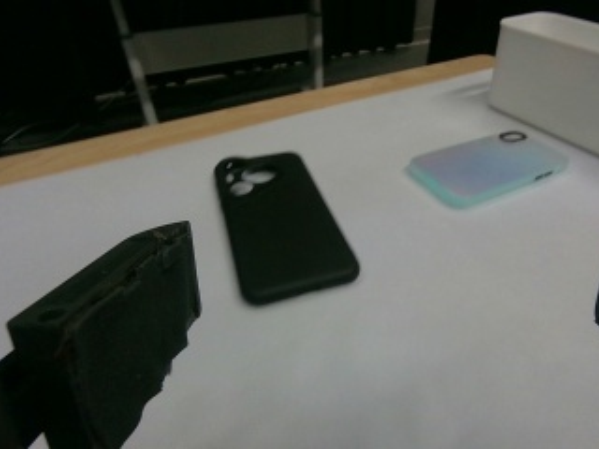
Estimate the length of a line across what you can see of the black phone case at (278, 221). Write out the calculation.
Actual size: about 7.4 cm
Edge pixels: (228, 235), (328, 209)
Size in pixels = sqrt((328 - 228)^2 + (235 - 209)^2) = 103 px
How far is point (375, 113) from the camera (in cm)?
46.6
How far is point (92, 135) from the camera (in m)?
1.632
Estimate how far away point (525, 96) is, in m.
0.443
